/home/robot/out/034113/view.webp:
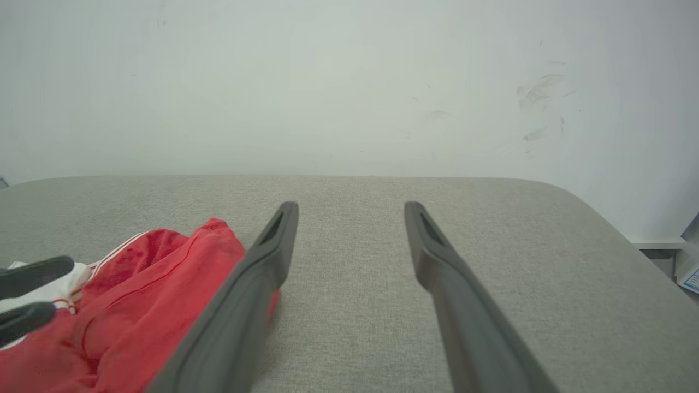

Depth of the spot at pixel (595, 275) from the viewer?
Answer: Approx. 26.6 cm
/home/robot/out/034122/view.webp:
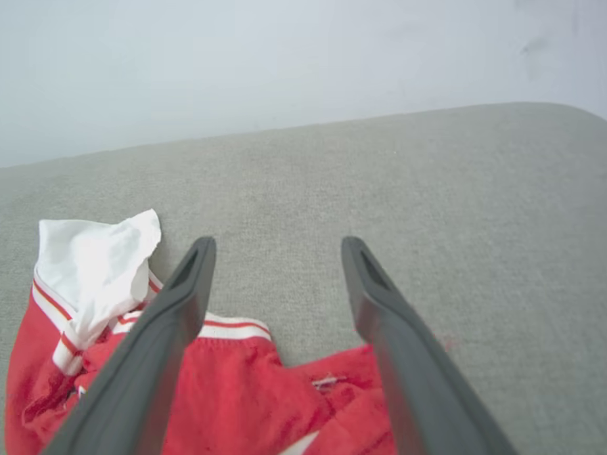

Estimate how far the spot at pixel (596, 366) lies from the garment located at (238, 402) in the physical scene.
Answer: Approx. 19.1 cm
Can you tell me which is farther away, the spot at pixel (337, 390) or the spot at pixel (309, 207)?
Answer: The spot at pixel (309, 207)
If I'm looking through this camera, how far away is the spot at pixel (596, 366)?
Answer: Approx. 17.8 cm
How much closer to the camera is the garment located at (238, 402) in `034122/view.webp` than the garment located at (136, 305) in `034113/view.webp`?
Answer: 3.4 cm
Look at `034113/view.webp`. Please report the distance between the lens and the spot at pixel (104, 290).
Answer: Approx. 22.0 cm
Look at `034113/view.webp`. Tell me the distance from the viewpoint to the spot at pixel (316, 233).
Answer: Approx. 32.1 cm
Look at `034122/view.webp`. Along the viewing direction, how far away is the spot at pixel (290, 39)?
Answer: Approx. 51.8 cm
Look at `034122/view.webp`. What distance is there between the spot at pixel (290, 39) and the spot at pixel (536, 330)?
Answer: Approx. 51.4 cm
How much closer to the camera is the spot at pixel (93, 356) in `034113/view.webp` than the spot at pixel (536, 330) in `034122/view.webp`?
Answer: 4.1 cm
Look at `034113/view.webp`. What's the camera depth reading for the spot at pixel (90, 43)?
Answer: Approx. 52.6 cm
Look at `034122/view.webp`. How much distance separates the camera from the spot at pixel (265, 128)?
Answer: Approx. 61.6 cm
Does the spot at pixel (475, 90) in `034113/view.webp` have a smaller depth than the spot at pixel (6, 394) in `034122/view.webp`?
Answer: No
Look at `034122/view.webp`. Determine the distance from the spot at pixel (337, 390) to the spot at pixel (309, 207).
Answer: Approx. 16.4 cm
